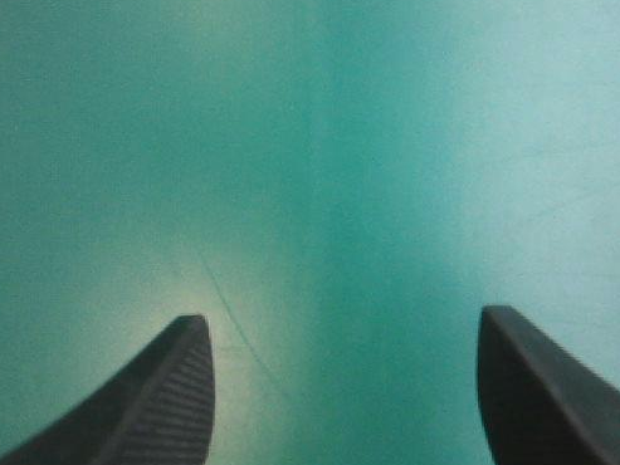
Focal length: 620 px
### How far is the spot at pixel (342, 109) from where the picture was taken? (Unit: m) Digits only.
0.279

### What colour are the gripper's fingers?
The gripper's fingers are black or dark grey.

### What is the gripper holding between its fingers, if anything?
Nothing is visible between the gripper's fingers.

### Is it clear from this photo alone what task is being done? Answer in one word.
No

